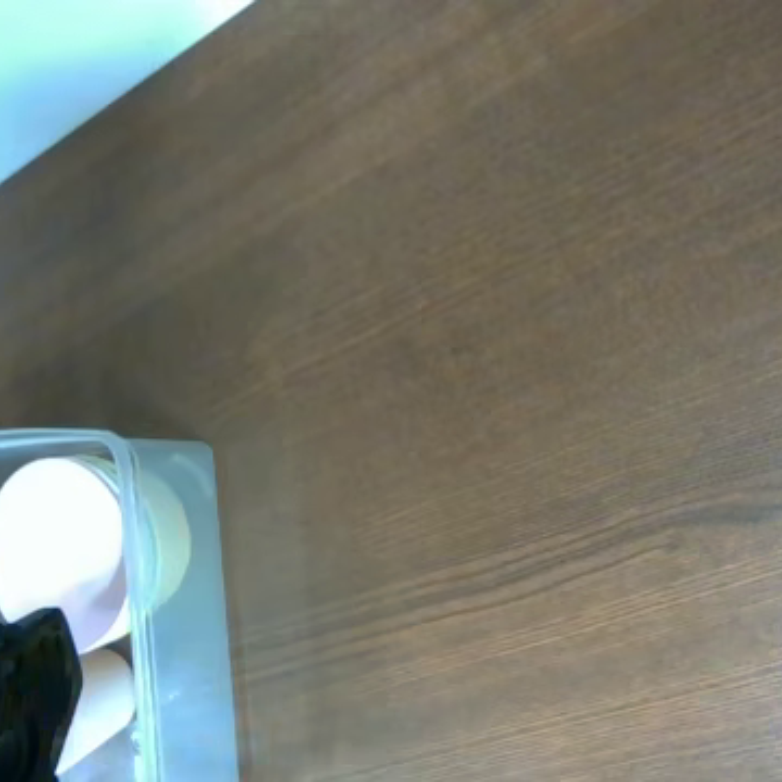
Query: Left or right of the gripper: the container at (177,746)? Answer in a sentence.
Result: Aligning the TCP with the container at (177,746) requires a shift to the left.
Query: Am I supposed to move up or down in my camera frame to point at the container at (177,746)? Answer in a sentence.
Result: In the gripper's camera frame, the direction toward the container at (177,746) is down.
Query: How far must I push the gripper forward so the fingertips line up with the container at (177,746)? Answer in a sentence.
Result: Along the tool axis, the container at (177,746) sits beyond the tool tip by 21.2 centimetres.
